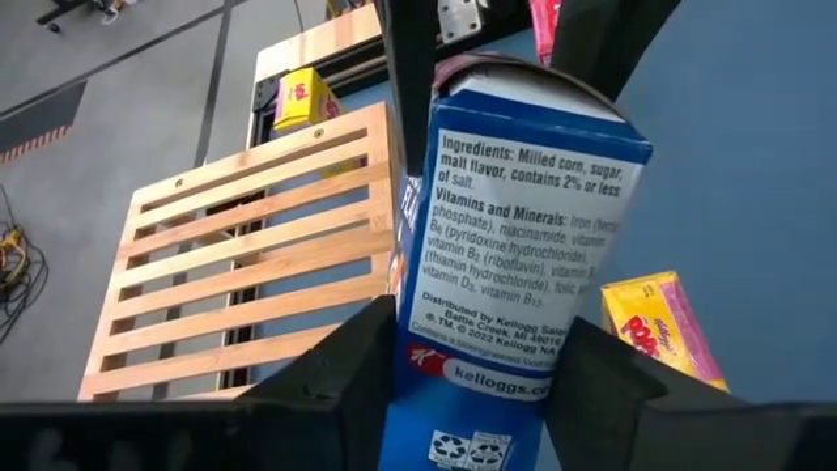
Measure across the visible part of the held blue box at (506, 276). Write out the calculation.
Physical size: about 3.2 cm
Opposite edges: (406, 255), (584, 294)
Apparent size = sqrt((584 - 406)^2 + (294 - 255)^2) = 182 px
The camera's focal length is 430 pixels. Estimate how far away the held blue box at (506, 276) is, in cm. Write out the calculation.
Distance = focal length * physical size / apparent size = 430 * 3.2 / 182 = 7.6 cm
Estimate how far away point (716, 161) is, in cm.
37.5
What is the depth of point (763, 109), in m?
0.38
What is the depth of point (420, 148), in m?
0.10
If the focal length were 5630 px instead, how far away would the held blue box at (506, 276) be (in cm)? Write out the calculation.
Distance = focal length * physical size / apparent size = 5630 * 3.2 / 182 = 99.0 cm
